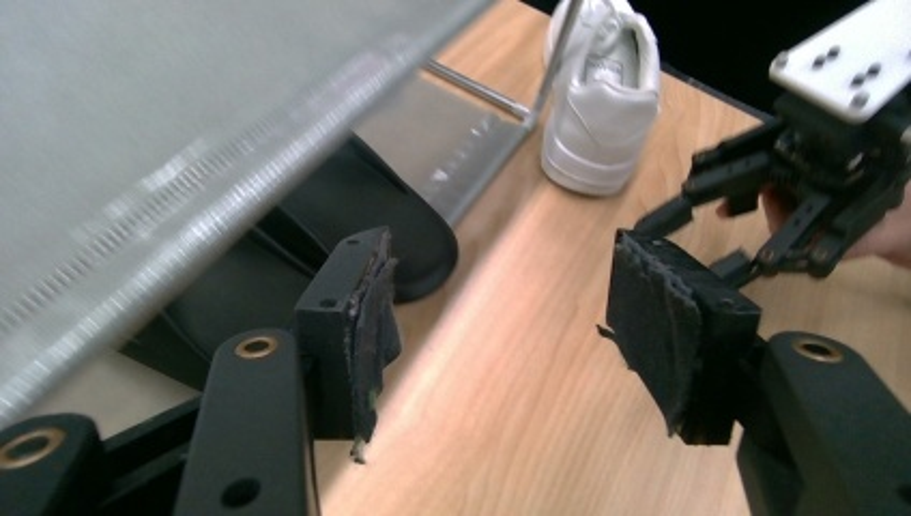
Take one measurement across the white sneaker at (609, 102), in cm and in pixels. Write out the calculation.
Real size ~ 8.4 cm
Opposite edges: (553, 91), (656, 112)
Size in the image = sqrt((656 - 553)**2 + (112 - 91)**2) = 105 px
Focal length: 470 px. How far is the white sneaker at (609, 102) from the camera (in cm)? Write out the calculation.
Depth = focal length * real size / size in the image = 470 * 8.4 / 105 = 37.6 cm
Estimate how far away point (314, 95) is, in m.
0.17
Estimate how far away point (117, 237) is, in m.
0.13
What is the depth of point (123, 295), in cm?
12.1
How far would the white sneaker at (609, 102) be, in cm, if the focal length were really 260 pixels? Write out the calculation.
Depth = focal length * real size / size in the image = 260 * 8.4 / 105 = 20.8 cm
